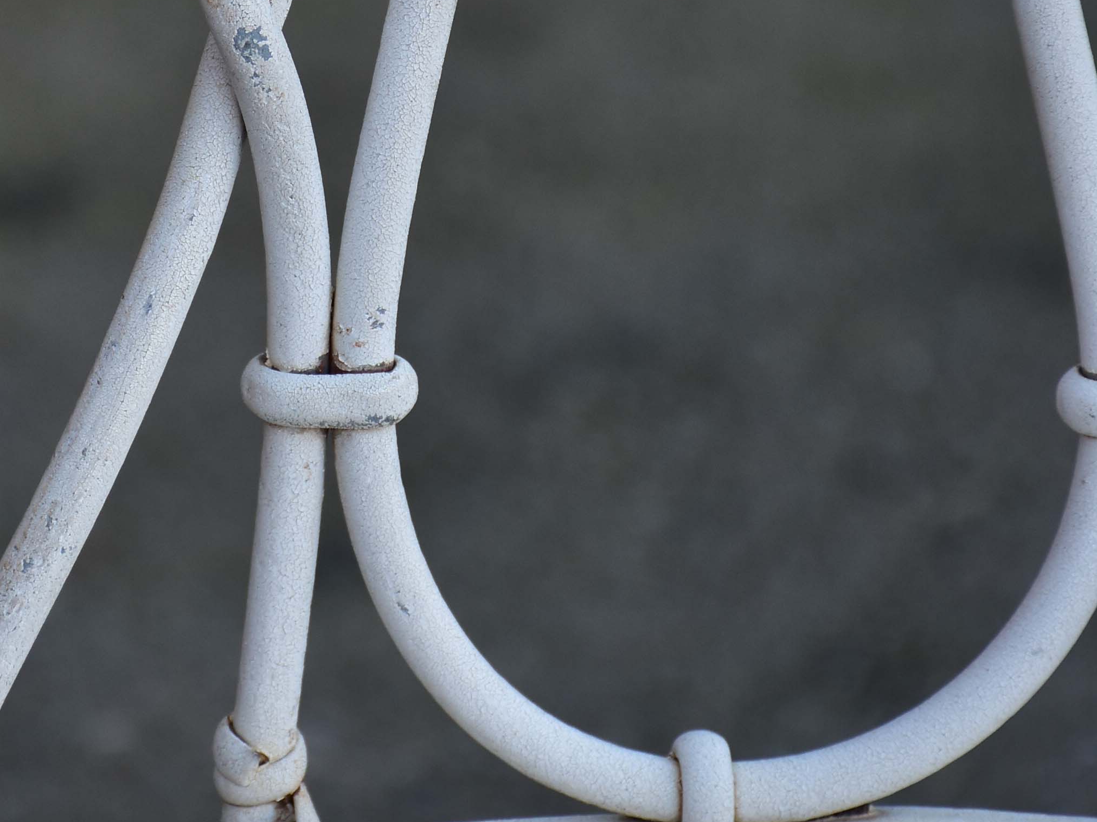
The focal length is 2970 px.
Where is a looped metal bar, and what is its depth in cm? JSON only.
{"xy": [330, 398], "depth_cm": 49.0}
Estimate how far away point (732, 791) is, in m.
0.521
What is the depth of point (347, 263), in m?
0.492
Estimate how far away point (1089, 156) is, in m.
0.509
